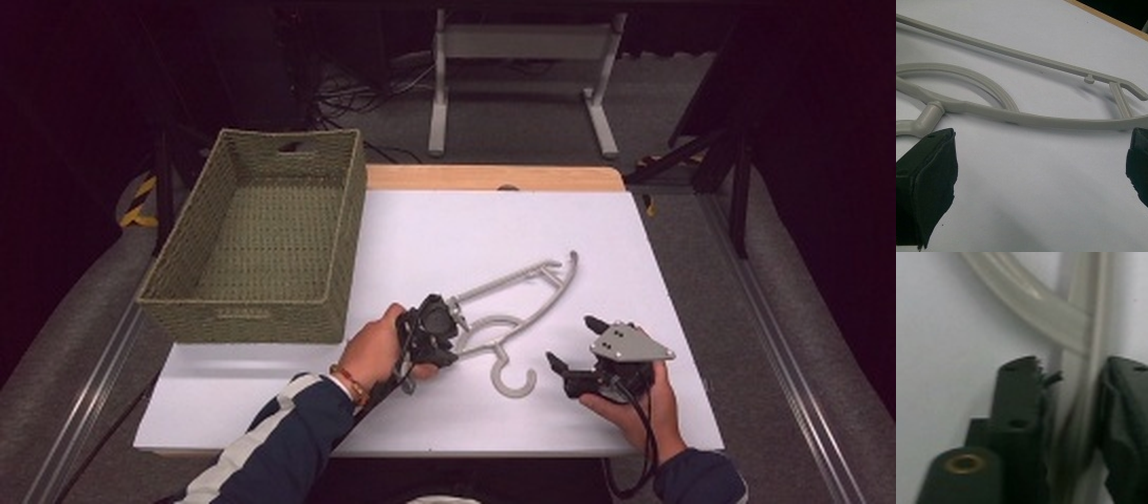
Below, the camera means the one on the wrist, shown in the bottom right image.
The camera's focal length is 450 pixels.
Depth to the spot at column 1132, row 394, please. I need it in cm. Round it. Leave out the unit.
9

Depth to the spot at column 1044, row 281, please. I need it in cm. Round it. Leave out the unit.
10

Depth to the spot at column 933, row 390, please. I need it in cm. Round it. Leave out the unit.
11

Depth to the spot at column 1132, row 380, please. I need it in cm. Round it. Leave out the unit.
9

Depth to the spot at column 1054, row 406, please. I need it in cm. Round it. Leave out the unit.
10

